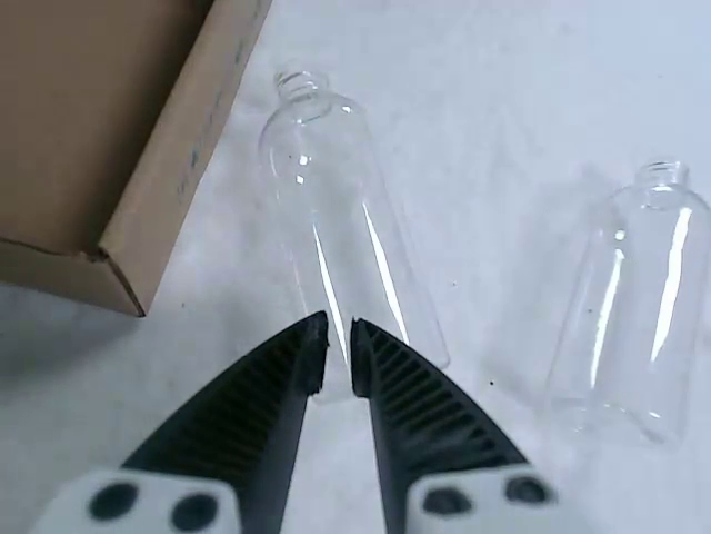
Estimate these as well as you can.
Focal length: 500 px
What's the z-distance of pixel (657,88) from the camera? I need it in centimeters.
Looks like 26.6 cm.
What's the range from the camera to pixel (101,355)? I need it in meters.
Looks like 0.157 m.
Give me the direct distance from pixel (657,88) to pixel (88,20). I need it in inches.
10.6 in or so.
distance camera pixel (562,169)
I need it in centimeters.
23.0 cm.
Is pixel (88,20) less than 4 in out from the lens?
no
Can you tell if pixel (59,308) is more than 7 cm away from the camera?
yes
